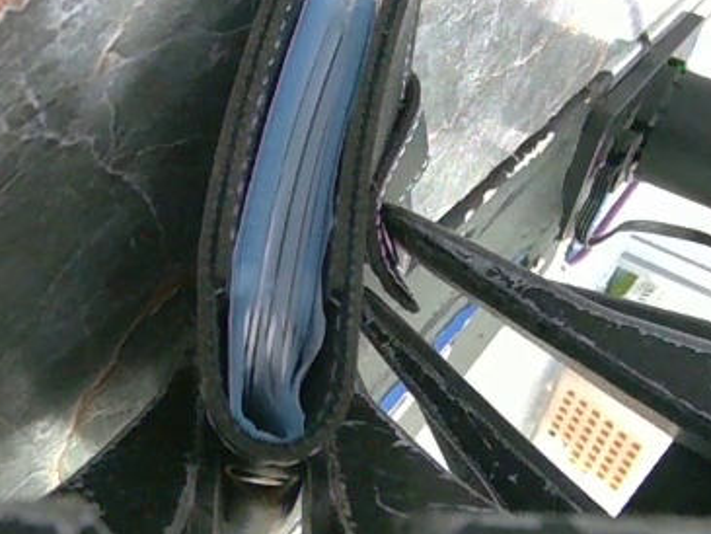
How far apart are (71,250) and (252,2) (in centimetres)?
4.3

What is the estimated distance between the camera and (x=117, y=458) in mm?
88

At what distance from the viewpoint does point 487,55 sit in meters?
0.222

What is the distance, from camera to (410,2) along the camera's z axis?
0.112m

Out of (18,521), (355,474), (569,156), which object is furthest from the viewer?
(569,156)

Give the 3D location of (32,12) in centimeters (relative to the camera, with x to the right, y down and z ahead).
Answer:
(-3.4, -2.6, 8.4)

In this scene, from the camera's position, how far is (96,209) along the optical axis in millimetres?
108

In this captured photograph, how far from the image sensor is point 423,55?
18.2cm

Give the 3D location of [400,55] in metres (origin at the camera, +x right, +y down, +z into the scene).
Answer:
(0.006, -0.028, 0.113)

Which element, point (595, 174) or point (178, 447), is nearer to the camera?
point (178, 447)

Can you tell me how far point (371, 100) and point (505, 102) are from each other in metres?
0.163

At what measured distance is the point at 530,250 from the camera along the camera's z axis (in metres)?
0.376

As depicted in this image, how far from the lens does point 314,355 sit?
97 mm

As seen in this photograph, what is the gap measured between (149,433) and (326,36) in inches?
2.12

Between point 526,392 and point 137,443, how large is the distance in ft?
1.896

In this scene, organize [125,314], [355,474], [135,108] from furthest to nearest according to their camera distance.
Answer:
[125,314]
[135,108]
[355,474]

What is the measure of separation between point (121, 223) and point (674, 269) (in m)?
0.781

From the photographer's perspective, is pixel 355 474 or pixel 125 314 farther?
pixel 125 314

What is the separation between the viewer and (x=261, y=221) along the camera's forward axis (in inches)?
3.75

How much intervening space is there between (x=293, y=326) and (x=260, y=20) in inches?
1.58

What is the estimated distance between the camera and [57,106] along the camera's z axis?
9.3 cm

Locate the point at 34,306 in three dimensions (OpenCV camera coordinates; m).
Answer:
(-0.042, 0.005, 0.106)

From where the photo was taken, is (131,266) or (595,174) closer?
(131,266)
